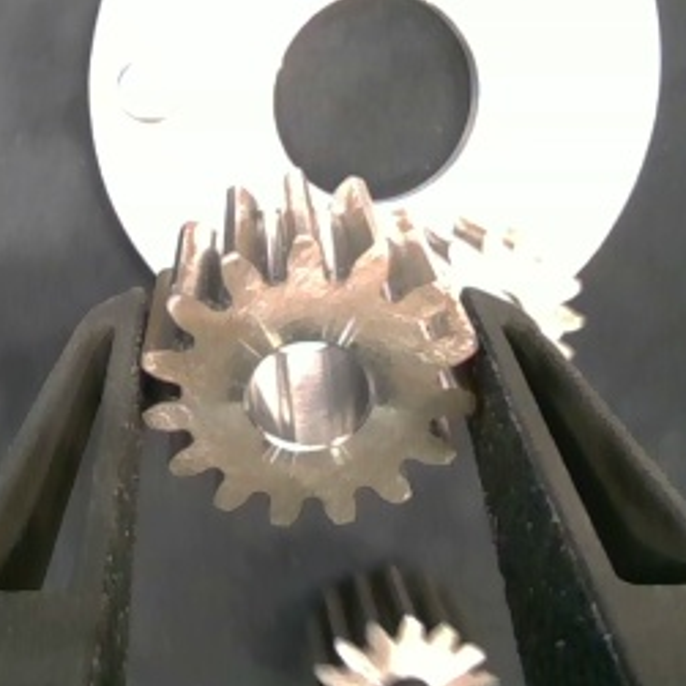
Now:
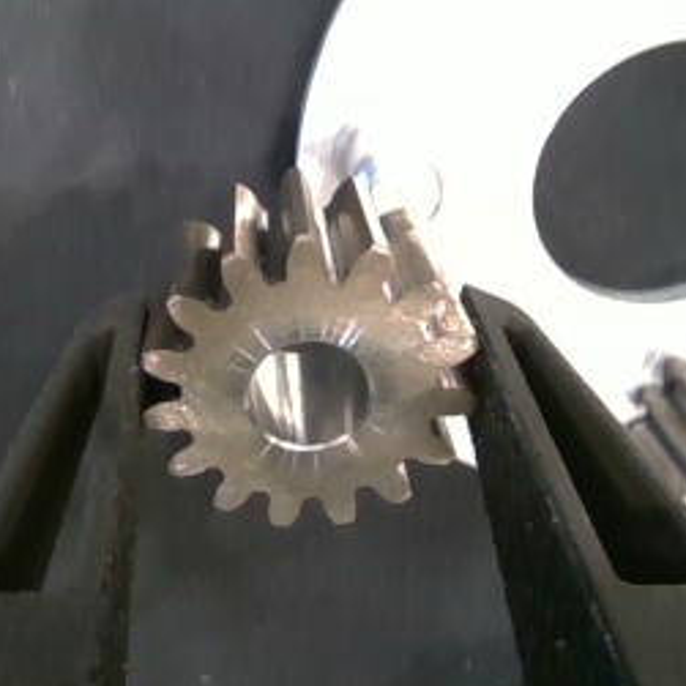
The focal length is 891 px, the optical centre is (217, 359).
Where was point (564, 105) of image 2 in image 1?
[287, 45]
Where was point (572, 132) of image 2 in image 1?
[301, 71]
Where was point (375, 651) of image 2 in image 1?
[211, 547]
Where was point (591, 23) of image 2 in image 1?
out of view
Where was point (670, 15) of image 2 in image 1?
out of view
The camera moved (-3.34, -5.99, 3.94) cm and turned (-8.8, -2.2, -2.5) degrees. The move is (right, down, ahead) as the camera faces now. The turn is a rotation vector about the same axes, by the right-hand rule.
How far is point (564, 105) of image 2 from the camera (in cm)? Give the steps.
Match in image 1: (287, 45)
Lens distortion: small
With the camera's turn undone = (287, 45) rotated by (8.8, 2.2, 2.5) degrees = (346, -116)
Parallax in y = -116 - 105 = -221 px
Pixels from centre = -116 - 359 = -475 px
Depth = (focal length * move down - pixels from centre * move ahead) / parallax = (891 * (-5.99) - (-475) * 3.94) / (-221) = (-5337.09 - (-1871.5)) / (-221) = -3465.59 / (-221) = 15.7 cm
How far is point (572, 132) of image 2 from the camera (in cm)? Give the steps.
Match in image 1: (301, 71)
Lens distortion: small
With the camera's turn undone = (301, 71) rotated by (8.8, 2.2, 2.5) degrees = (359, -86)
Parallax in y = -86 - 132 = -218 px
Pixels from centre = -86 - 359 = -445 px
Depth = (focal length * move down - pixels from centre * move ahead) / parallax = (891 * (-5.99) - (-445) * 3.94) / (-218) = (-5337.09 - (-1753.3)) / (-218) = -3583.79 / (-218) = 16.4 cm
